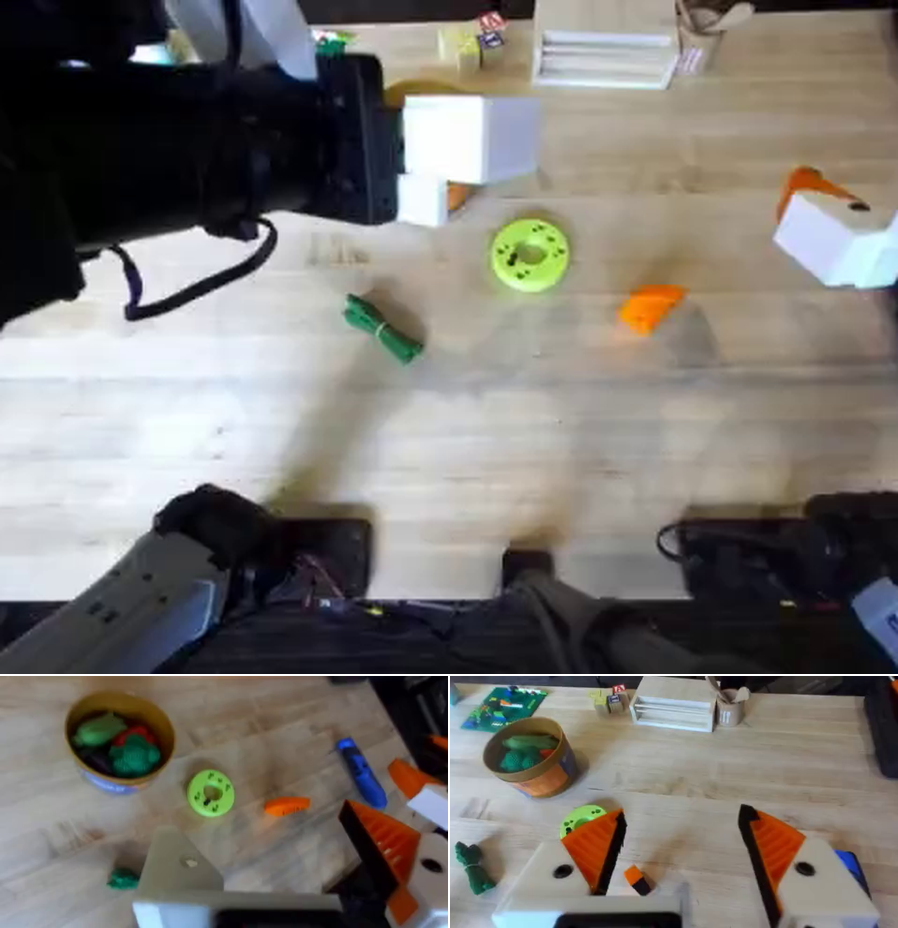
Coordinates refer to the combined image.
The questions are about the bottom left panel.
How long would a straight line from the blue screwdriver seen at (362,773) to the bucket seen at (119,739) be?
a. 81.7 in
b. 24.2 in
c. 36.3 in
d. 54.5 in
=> b
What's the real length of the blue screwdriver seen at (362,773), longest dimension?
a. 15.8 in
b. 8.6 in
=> b
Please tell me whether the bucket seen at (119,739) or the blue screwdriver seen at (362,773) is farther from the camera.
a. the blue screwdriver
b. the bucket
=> a
